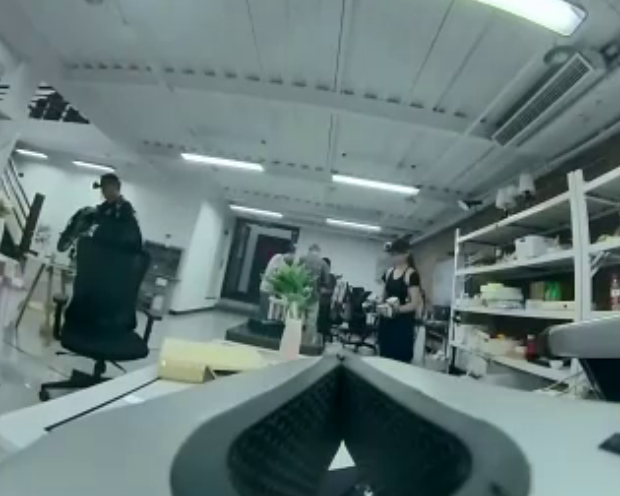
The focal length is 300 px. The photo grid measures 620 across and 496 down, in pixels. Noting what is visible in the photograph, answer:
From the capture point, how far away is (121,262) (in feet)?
6.505

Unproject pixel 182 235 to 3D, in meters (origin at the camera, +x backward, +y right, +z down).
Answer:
(-5.111, -2.245, -0.186)

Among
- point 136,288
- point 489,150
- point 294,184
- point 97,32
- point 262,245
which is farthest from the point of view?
point 262,245

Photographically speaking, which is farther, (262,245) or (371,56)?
(262,245)

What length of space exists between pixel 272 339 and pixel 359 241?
10.904ft

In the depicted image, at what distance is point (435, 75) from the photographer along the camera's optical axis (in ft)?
7.250

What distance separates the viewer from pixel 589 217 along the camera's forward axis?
2.036m

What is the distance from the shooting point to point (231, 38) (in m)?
2.256

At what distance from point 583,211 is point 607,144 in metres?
1.130

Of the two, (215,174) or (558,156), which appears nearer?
(558,156)

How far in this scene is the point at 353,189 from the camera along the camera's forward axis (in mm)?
4582

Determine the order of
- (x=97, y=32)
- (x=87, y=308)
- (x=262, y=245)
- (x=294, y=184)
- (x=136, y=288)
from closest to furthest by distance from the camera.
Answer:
(x=87, y=308), (x=136, y=288), (x=97, y=32), (x=294, y=184), (x=262, y=245)

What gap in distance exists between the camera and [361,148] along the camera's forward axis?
3.843 metres

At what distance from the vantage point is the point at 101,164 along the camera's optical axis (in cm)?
489.8

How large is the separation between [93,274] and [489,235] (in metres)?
3.792

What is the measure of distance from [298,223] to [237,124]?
1.967 meters

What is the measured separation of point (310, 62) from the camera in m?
2.400

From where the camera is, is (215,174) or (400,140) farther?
(215,174)

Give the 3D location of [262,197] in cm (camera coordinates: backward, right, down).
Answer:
(-517.1, -83.8, -86.9)

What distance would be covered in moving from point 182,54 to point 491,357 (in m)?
4.275

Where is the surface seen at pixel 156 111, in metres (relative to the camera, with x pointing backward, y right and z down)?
(-3.745, -2.223, -1.856)

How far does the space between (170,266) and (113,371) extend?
3296 millimetres

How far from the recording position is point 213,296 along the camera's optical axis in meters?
5.534
